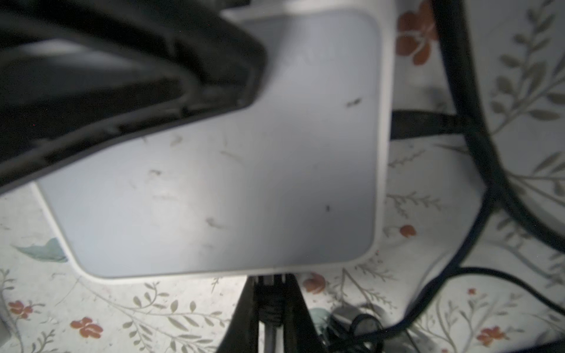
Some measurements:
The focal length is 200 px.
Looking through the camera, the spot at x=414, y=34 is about 6 cm away.
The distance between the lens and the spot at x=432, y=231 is 8 cm.
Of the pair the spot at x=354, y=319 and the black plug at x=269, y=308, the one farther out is the spot at x=354, y=319.
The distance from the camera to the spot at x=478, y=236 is 8 cm.
